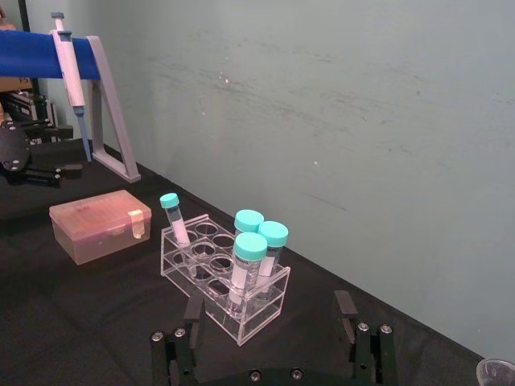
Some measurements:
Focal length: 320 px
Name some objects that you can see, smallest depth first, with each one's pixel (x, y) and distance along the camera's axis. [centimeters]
1. tube with teal cap: [249, 249]; 31.3 cm
2. tube with teal cap: [276, 234]; 34.3 cm
3. tube with teal cap: [245, 219]; 36.3 cm
4. tube with teal cap: [170, 202]; 37.7 cm
5. pink plastic box: [89, 229]; 42.3 cm
6. clear plastic tube rack: [177, 260]; 45.0 cm
7. pipette: [63, 44]; 50.3 cm
8. blue and white pipette stand: [55, 55]; 51.5 cm

